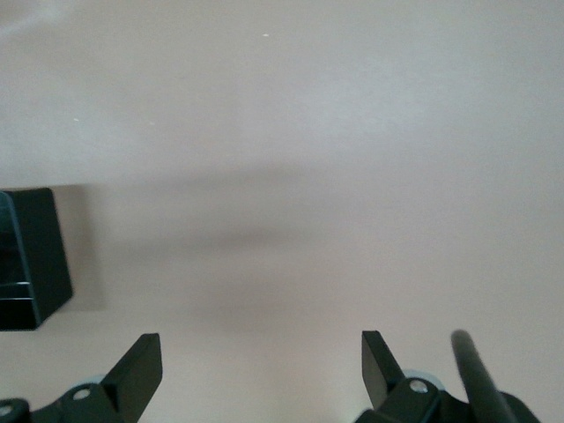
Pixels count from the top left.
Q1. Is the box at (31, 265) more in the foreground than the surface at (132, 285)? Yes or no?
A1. yes

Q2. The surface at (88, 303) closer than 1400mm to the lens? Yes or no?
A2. yes

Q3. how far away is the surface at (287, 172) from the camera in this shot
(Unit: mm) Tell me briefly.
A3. Estimated at 583mm.

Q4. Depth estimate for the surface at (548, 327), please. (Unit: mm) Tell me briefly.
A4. I'd say 604mm.

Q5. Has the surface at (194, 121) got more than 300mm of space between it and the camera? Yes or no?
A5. yes

